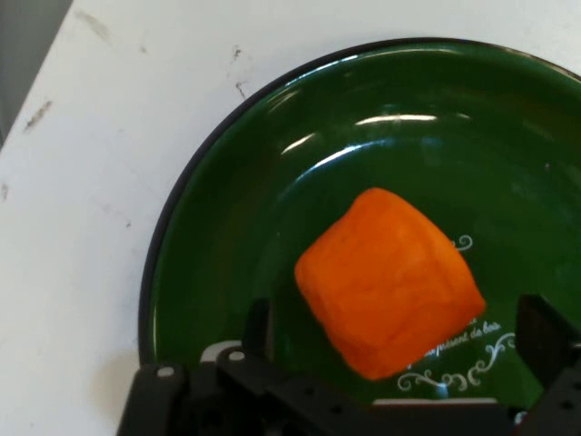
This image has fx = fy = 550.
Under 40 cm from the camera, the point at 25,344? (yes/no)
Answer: yes
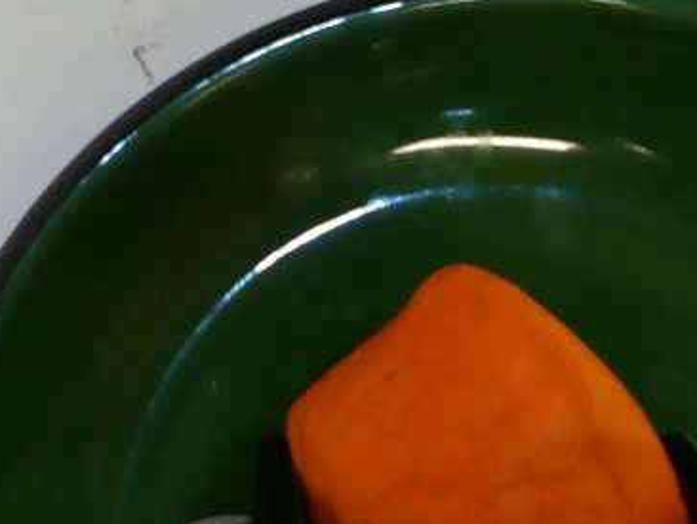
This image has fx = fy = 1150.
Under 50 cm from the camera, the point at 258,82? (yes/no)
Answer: yes
